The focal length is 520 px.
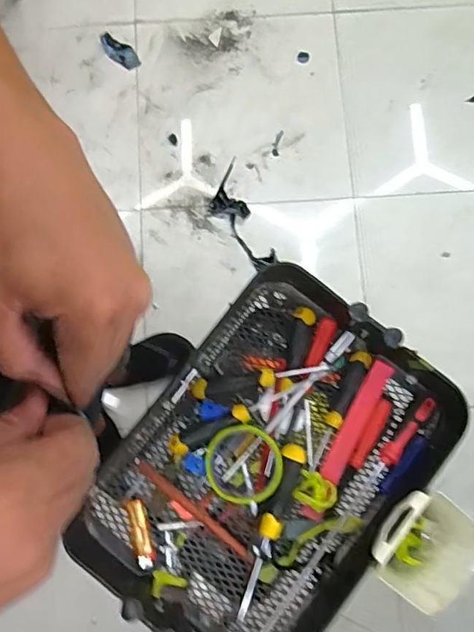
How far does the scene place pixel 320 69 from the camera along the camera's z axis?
152.7 cm

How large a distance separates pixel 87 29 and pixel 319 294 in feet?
4.385

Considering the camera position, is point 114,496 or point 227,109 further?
point 227,109

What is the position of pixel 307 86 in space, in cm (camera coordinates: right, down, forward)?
(20.8, -67.7, 153.8)

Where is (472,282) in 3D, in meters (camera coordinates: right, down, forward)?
(0.637, -0.090, 1.407)

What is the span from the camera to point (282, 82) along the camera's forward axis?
154.7cm

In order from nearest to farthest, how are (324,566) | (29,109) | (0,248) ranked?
(0,248), (29,109), (324,566)

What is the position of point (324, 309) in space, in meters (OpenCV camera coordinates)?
(0.117, -0.009, 0.694)

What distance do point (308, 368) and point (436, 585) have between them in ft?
0.970

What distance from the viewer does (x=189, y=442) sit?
62.7cm

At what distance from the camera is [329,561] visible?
615 mm

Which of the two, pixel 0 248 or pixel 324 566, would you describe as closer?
pixel 0 248

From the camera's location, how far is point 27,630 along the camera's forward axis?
4.020ft

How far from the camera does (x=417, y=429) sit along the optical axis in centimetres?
64.6

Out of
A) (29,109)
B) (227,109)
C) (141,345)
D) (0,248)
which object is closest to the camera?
(0,248)

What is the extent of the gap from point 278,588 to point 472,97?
57.07 inches

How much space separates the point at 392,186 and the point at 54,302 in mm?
1681

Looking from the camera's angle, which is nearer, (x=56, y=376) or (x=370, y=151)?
(x=56, y=376)

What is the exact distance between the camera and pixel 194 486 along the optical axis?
65.0 centimetres

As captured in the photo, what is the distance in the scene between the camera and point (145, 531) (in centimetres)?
63.6

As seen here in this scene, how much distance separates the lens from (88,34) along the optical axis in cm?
156.8

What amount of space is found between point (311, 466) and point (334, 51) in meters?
1.355

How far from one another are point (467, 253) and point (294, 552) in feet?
3.548
